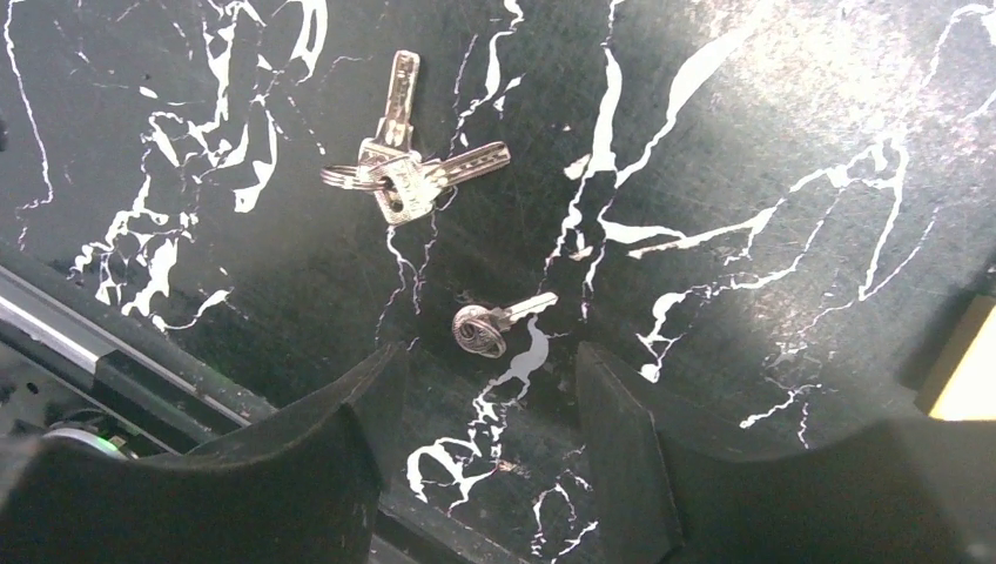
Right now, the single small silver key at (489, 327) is 1.2 cm from the gripper tips.
